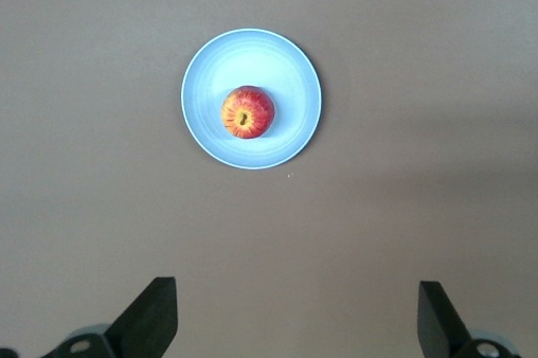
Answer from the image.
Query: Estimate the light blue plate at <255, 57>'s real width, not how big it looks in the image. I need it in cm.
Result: 20 centimetres.
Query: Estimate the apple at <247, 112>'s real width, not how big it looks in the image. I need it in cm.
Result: 7 centimetres.
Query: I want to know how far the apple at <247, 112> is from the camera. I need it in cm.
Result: 55 centimetres.
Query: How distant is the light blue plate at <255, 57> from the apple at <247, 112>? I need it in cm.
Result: 9 centimetres.
